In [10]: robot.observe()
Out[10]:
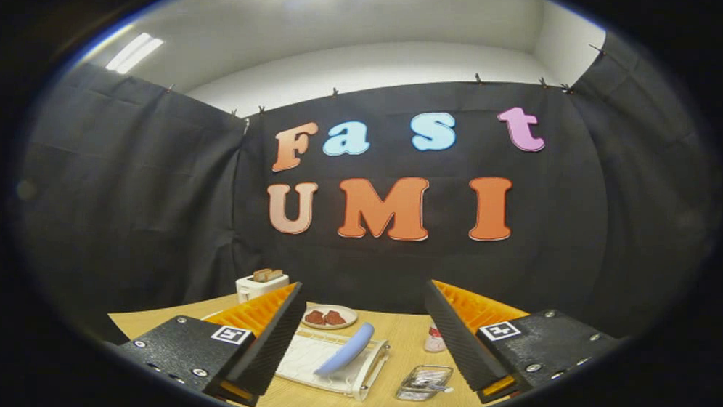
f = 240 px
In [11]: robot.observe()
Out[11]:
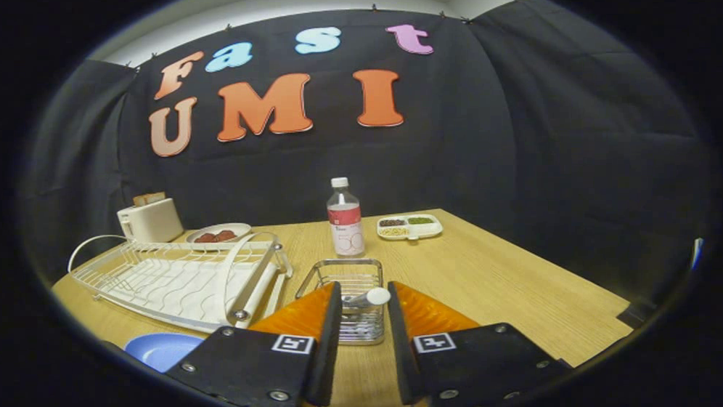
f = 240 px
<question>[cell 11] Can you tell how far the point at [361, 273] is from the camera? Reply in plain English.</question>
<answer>The z-distance from the camera to the point at [361, 273] is 0.415 m.</answer>
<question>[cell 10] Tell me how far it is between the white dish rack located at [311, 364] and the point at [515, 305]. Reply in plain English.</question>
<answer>The distance separating the white dish rack located at [311, 364] and the point at [515, 305] is roughly 0.754 m.</answer>
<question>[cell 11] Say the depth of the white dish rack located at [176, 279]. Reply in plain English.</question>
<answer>The estimated depth of the white dish rack located at [176, 279] from the camera is 0.348 m.</answer>
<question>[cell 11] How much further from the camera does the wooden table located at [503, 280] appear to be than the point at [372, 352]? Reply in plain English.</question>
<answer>The additional distance from the camera to the wooden table located at [503, 280], beyond the point at [372, 352], is 0.119 m.</answer>
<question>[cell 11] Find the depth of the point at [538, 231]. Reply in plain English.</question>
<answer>Seen from the camera, the point at [538, 231] lies at a depth of 0.759 m.</answer>
